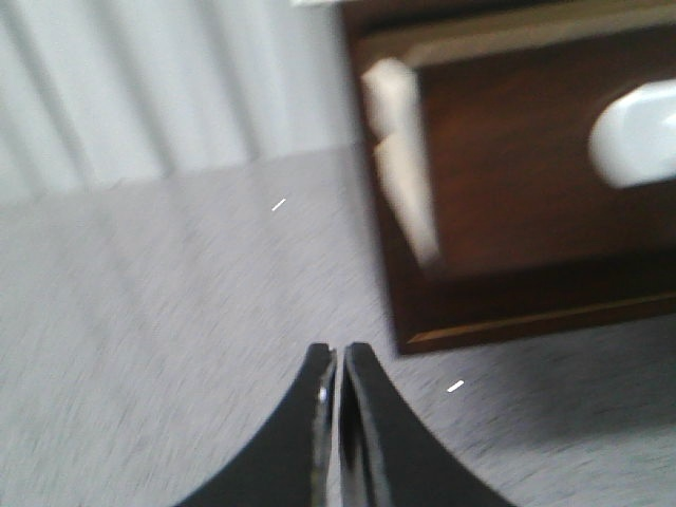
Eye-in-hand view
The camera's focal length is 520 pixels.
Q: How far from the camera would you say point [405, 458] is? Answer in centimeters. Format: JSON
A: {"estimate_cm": 7.2}
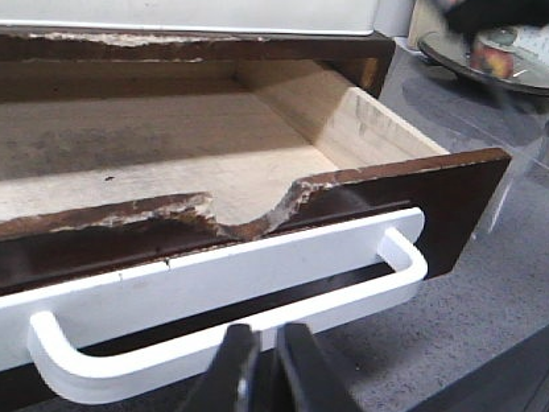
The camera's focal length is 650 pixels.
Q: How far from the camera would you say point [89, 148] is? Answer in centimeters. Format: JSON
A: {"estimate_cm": 35.5}
